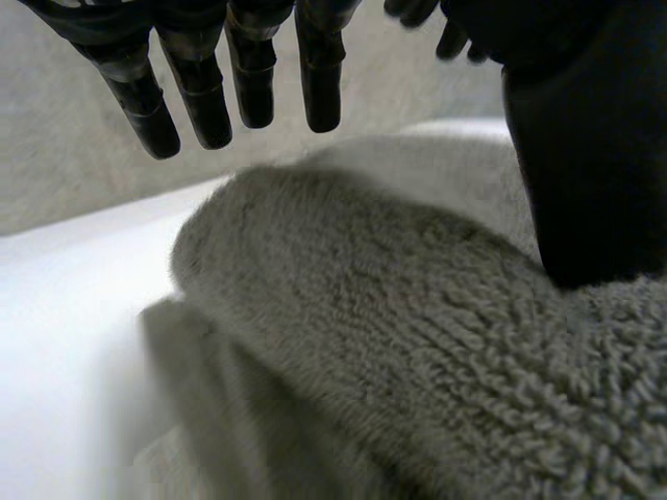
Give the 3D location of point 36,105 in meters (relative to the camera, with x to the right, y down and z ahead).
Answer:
(-0.362, -0.180, 0.493)

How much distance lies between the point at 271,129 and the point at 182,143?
0.489 feet

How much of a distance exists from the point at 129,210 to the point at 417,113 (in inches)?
24.01

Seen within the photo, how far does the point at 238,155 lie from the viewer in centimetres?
65.9

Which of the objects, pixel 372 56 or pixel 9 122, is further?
pixel 372 56

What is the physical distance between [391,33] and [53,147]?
0.610 meters

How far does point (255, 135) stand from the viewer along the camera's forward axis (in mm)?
669

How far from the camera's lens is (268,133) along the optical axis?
0.680m

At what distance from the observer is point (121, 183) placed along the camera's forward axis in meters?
0.567

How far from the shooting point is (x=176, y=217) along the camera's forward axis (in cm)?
51.1

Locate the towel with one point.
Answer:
(417, 333)

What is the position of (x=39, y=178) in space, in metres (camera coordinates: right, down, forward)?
(-0.372, -0.094, 0.511)

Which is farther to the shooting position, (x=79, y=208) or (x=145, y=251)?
(x=79, y=208)

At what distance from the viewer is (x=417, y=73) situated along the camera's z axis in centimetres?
84.9

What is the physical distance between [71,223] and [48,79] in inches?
6.93

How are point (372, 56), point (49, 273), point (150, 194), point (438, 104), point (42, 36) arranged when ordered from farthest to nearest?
1. point (438, 104)
2. point (372, 56)
3. point (150, 194)
4. point (42, 36)
5. point (49, 273)

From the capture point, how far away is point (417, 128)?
850 mm

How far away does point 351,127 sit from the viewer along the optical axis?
782 millimetres
